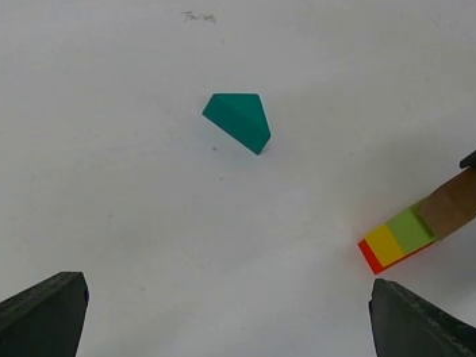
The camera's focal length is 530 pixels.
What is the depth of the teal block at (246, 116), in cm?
34.3
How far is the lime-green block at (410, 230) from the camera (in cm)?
33.1
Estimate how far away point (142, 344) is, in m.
0.294
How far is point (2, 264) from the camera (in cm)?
28.3
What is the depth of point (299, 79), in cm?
41.4
